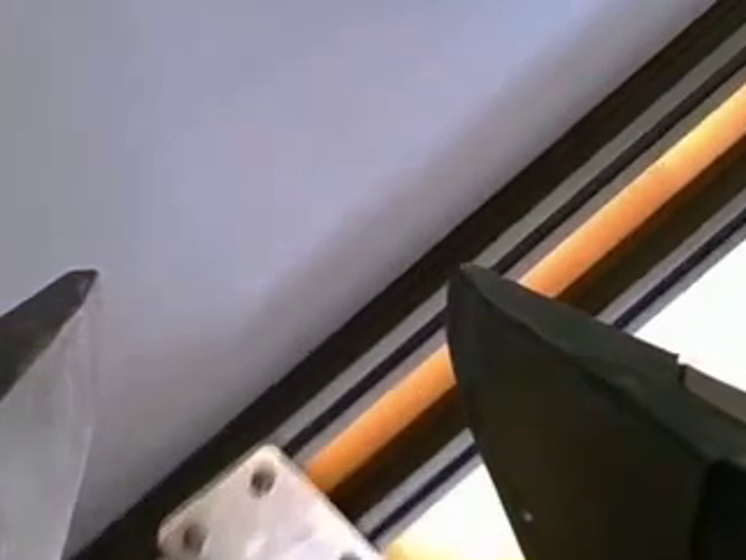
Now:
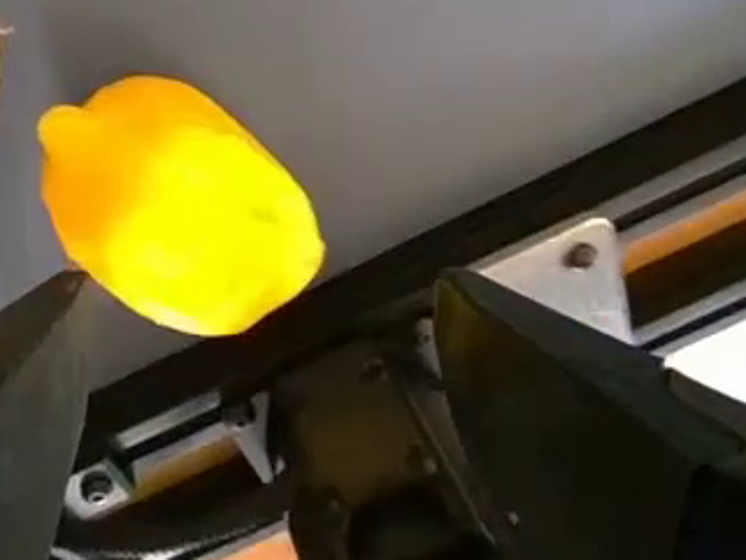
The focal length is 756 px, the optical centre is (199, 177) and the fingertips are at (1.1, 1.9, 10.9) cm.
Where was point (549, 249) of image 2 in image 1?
[237, 482]
